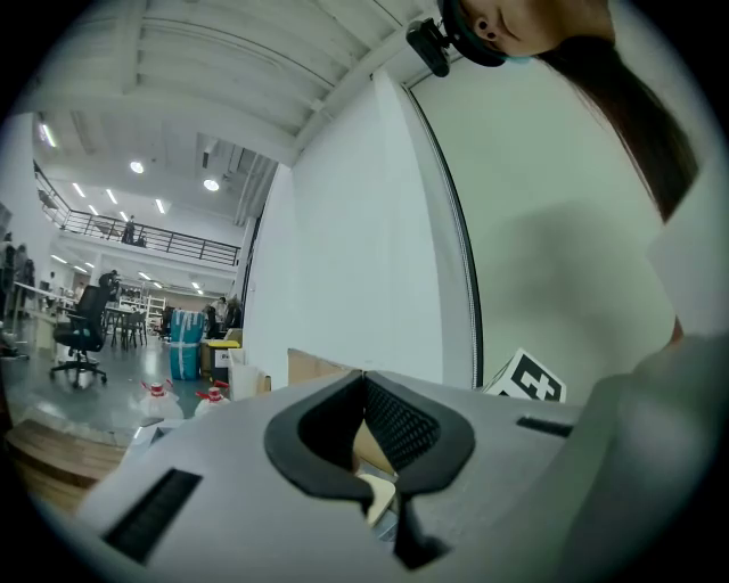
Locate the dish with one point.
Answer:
[378, 491]

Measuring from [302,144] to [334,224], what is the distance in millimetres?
1492

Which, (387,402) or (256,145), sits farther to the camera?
(256,145)

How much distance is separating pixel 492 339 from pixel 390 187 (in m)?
0.504

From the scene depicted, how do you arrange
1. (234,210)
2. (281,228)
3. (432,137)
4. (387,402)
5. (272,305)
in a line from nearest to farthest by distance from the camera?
(387,402)
(432,137)
(272,305)
(281,228)
(234,210)

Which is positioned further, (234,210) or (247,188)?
(234,210)

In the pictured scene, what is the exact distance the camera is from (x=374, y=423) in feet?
0.302

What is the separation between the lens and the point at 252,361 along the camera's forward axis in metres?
1.481

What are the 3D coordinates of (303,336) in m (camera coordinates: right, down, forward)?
(-0.248, 0.199, 0.687)

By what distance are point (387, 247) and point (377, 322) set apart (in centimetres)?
18.4

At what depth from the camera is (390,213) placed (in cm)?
41.5

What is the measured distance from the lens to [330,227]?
663mm

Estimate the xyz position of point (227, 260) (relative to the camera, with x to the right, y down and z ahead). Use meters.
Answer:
(-4.964, -1.074, 5.305)

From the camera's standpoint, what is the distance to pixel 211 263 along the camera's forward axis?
16.131ft

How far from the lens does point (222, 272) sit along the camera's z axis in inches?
204.76

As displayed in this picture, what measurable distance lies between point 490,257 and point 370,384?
515 millimetres

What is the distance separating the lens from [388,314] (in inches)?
14.87

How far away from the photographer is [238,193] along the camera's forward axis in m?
4.732
